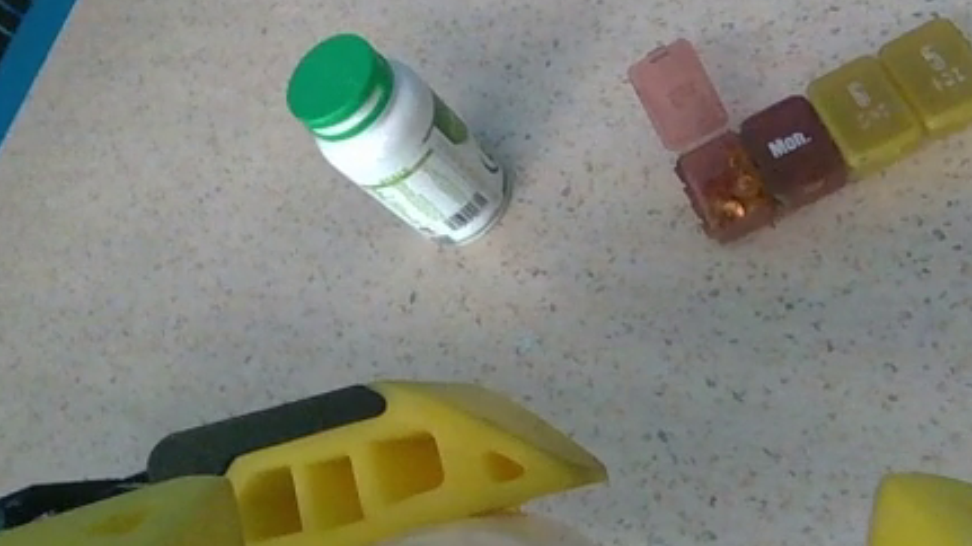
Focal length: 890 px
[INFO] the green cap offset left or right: 7.8 centimetres to the left
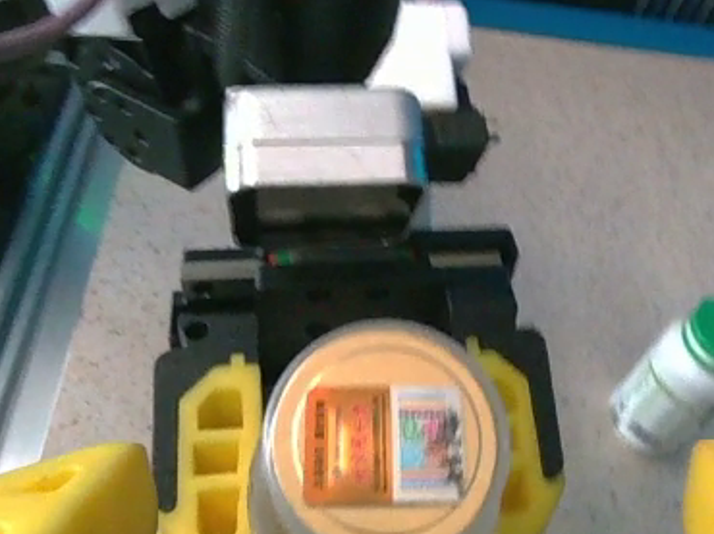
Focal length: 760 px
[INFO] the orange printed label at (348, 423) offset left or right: 1.1 centimetres to the left
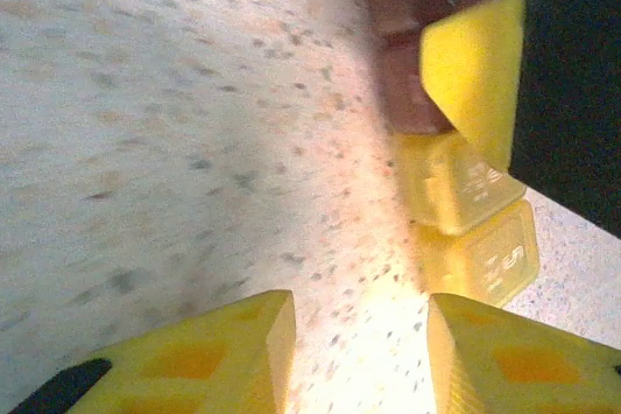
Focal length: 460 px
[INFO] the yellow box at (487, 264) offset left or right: 3.8 centimetres to the right
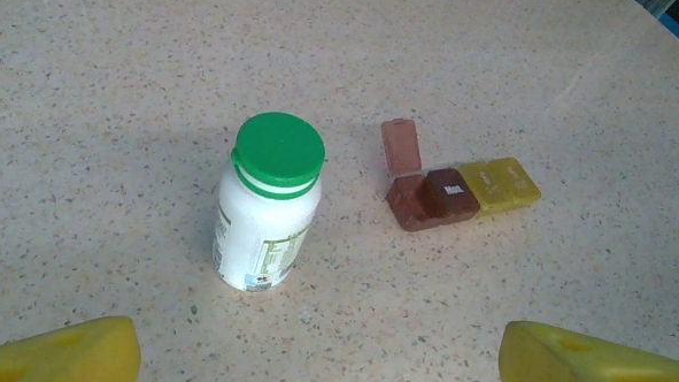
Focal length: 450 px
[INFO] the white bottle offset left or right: 2.1 centimetres to the left
